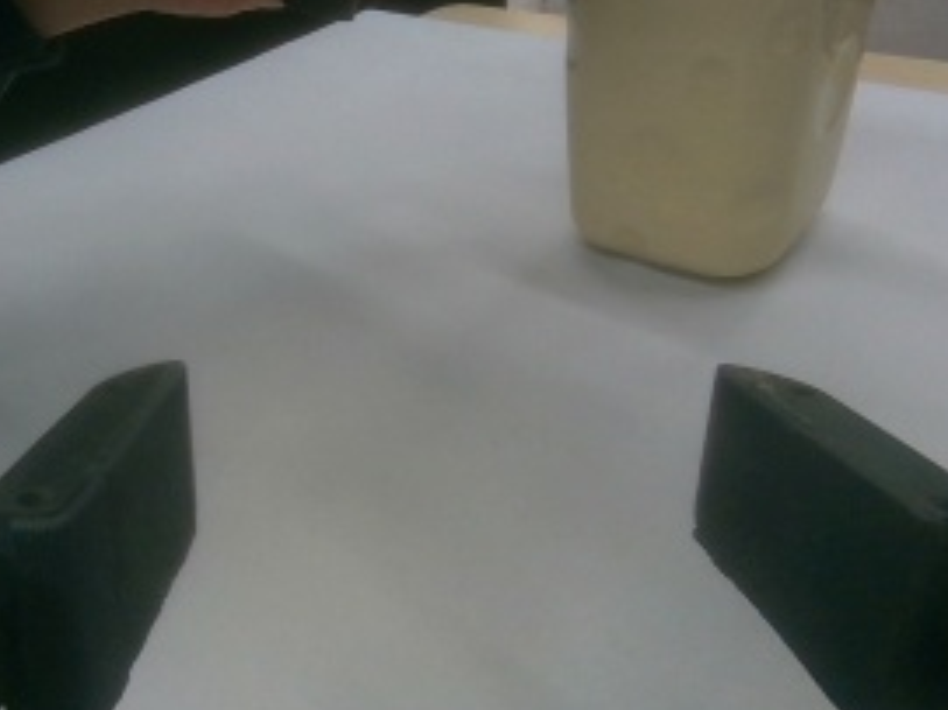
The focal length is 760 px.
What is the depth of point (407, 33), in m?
0.583
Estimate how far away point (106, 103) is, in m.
0.567
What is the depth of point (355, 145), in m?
0.439
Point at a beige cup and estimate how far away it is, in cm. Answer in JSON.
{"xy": [715, 50], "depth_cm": 23.2}
